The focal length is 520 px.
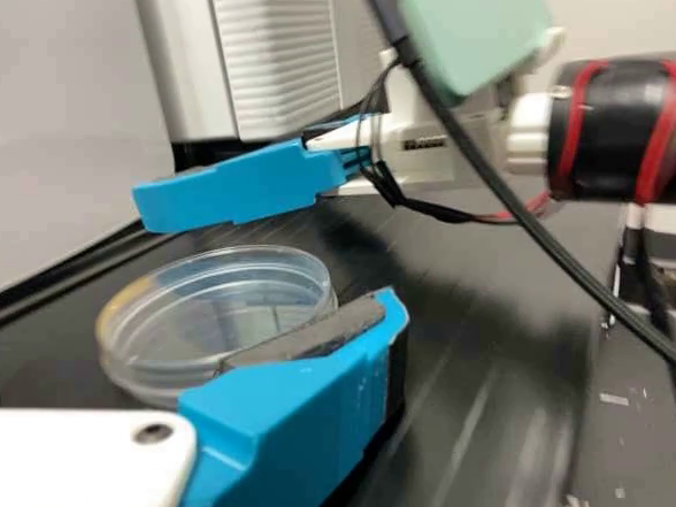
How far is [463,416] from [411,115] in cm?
13.2

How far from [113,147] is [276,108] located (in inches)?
5.03

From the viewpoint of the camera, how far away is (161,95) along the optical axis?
0.42m

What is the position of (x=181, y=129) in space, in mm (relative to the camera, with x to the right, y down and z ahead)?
(-132, -105, 433)

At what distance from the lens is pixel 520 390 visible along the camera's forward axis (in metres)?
0.16

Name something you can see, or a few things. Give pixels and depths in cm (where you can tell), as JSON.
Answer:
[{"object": "black bench", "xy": [447, 423], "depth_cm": 15.4}, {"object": "mint-green phone", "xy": [470, 25]}, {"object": "ribbed white housing", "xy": [276, 54], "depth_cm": 40.2}]

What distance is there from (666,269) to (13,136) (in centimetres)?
49.5

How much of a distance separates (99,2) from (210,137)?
0.13 m

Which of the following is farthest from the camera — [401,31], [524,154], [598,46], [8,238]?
[598,46]

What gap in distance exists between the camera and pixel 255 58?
0.39m

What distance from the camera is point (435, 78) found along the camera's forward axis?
142 mm

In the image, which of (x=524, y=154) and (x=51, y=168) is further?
(x=51, y=168)

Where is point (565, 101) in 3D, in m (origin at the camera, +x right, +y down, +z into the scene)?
(0.080, -0.054, 0.185)

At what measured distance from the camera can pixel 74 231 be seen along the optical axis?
33.5 centimetres

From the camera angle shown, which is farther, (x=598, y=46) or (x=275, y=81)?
(x=598, y=46)

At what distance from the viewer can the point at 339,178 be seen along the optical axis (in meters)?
0.26

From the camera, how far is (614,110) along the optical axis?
17.7 cm

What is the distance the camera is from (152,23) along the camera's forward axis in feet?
1.29
